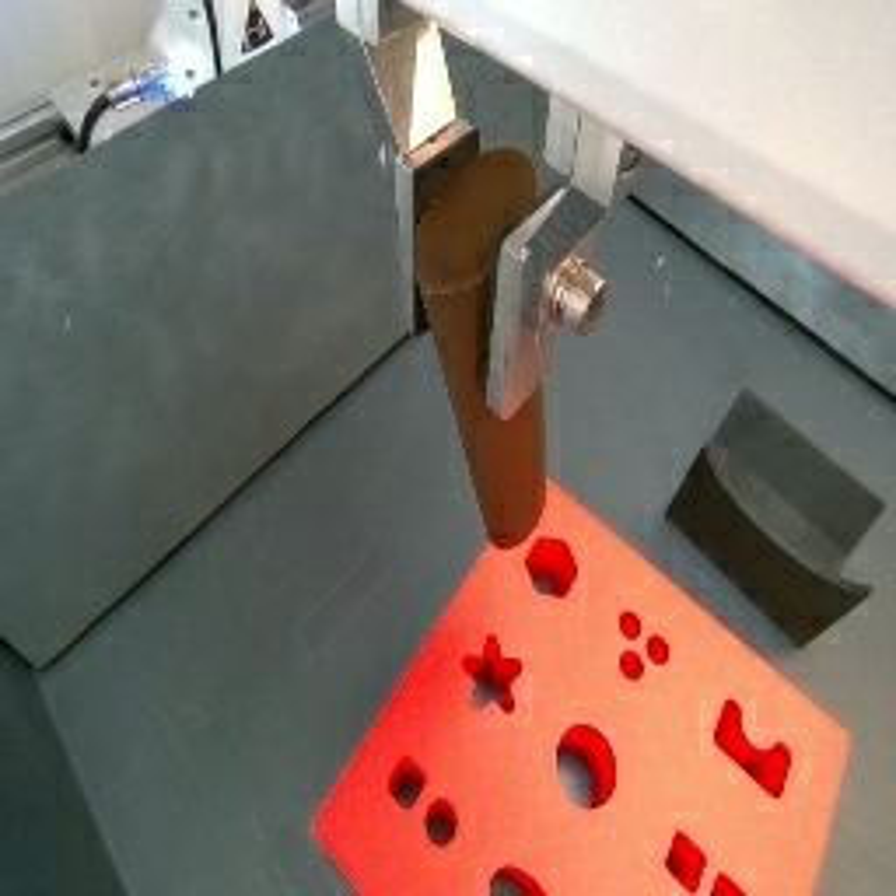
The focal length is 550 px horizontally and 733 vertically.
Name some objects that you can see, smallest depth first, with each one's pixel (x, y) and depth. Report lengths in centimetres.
1. red board with holes: [572, 722], 32.4 cm
2. black curved block: [778, 516], 43.7 cm

